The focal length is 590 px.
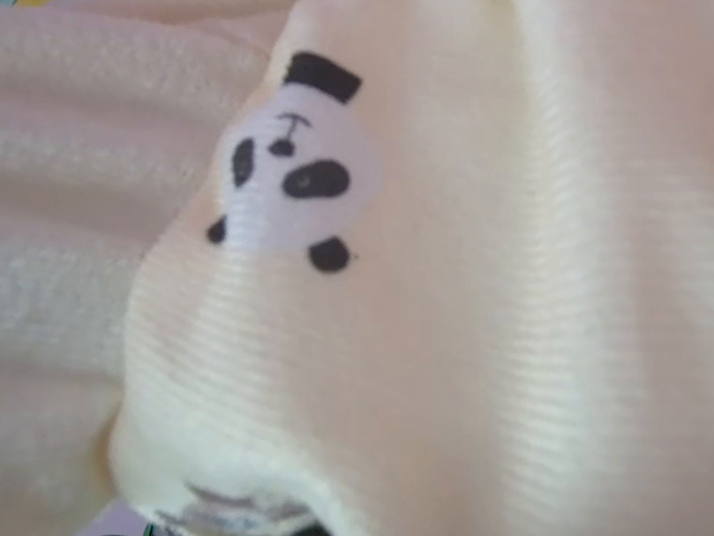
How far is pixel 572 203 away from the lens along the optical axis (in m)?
0.065

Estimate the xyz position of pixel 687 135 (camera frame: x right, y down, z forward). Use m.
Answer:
(0.035, -0.013, 0.059)

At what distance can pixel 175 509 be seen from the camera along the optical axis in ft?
0.320

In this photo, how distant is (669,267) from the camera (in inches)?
2.34

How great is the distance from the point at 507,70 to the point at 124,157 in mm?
65

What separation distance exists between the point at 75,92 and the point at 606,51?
0.285 feet

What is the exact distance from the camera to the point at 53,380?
0.103m

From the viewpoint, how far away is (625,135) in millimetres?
62

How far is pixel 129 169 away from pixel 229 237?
1.17 inches

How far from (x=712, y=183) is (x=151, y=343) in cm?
7.5

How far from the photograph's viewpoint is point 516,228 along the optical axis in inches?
2.89

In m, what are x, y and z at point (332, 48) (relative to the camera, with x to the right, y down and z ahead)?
(-0.003, -0.032, 0.089)

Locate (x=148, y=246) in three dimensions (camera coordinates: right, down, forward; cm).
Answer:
(-3.3, -0.4, 10.0)

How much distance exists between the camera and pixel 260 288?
0.081 m

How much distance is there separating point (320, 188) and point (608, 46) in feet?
0.133

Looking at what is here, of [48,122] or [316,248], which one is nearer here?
[316,248]

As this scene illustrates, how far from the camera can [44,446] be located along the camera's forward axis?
0.339 feet

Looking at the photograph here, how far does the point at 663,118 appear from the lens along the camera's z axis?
60 mm

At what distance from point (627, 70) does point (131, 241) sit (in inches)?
3.10
